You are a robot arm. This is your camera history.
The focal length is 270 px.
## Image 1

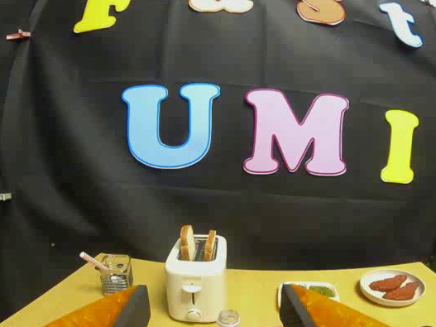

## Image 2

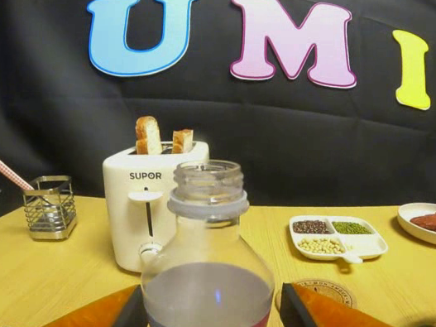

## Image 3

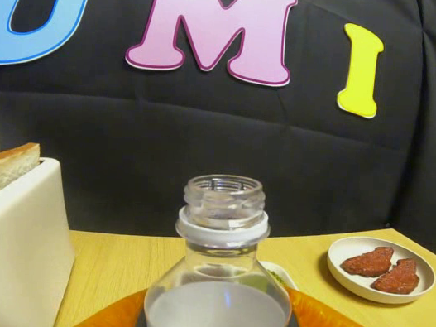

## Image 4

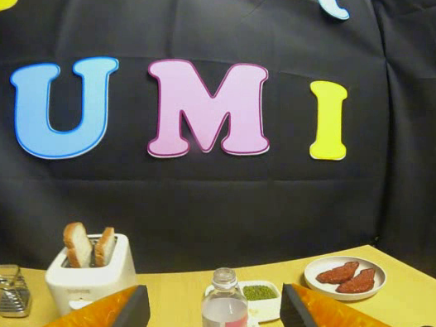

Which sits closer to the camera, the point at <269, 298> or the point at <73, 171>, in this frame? That would be the point at <269, 298>.
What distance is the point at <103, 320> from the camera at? The depth is 9 centimetres.
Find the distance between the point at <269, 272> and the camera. It's 62 centimetres away.
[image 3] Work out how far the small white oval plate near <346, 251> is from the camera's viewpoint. The camera is 40 centimetres from the small white oval plate near <346, 251>.
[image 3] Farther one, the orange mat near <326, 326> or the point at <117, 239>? The more distant is the point at <117, 239>.
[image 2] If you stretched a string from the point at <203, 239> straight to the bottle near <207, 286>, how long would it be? That's roughly 2 centimetres.
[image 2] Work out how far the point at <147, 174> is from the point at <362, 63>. approx 69 centimetres
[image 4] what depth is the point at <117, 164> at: Estimated at 67 centimetres.
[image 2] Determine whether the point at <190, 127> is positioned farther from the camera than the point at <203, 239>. Yep.
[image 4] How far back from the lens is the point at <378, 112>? I'd estimate 93 centimetres.
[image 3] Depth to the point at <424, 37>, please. The camera is 71 centimetres from the point at <424, 37>.
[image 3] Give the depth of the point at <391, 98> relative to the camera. Close to 69 centimetres.
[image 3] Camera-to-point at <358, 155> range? 68 centimetres from the camera.
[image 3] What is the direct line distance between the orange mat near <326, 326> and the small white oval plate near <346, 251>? Around 38 centimetres, point to point.
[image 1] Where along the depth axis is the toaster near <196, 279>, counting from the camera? Somewhere near 47 centimetres.
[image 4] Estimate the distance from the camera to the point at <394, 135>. Roughly 95 centimetres from the viewpoint.
